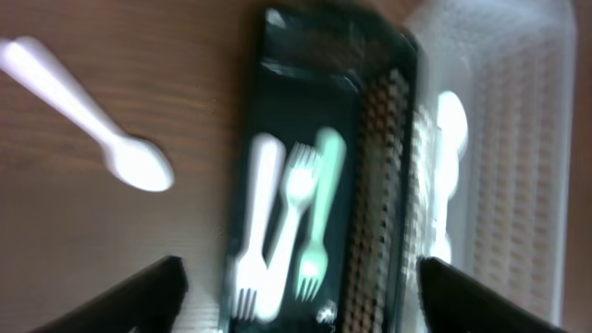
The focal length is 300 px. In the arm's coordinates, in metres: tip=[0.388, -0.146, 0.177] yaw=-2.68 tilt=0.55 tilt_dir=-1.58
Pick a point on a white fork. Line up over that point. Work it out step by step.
White fork: pixel (268, 149)
Spot straight below the gripper: (243, 210)
Offset right in the picture ≈ 0.022 m
Offset up in the picture ≈ 0.055 m
Picture right, in the arm's axes = (cos(yaw), sin(yaw)) = (cos(-2.68), sin(-2.68)) = (-0.895, -0.445)
Picture up, in the arm's axes = (-sin(yaw), cos(yaw)) = (0.445, -0.895)
Move = offset right × picture right + offset up × picture up = 0.022 × (-0.895, -0.445) + 0.055 × (0.445, -0.895) = (0.005, -0.059) m
Target = tip + move = (0.388, -0.146) + (0.005, -0.059) = (0.393, -0.205) m
Length of the move = √(0.005² + (-0.059)²) = 0.059 m
Lined up before the move (within 0.02 m)? 0.059 ≥ 0.02, so no
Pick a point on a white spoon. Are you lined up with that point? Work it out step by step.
White spoon: pixel (136, 162)
Spot straight below the gripper: (243, 210)
Offset right in the picture ≈ -0.089 m
Offset up in the picture ≈ 0.041 m
Picture right, in the arm's axes = (cos(yaw), sin(yaw)) = (cos(-2.68), sin(-2.68)) = (-0.895, -0.445)
Picture up, in the arm's axes = (-sin(yaw), cos(yaw)) = (0.445, -0.895)
Move = offset right × picture right + offset up × picture up = -0.089 × (-0.895, -0.445) + 0.041 × (0.445, -0.895) = (0.098, 0.003) m
Target = tip + move = (0.388, -0.146) + (0.098, 0.003) = (0.486, -0.143) m
Length of the move = √(0.098² + 0.003²) = 0.098 m
Lined up (within 0.02 m)? 0.098 ≥ 0.02, so no
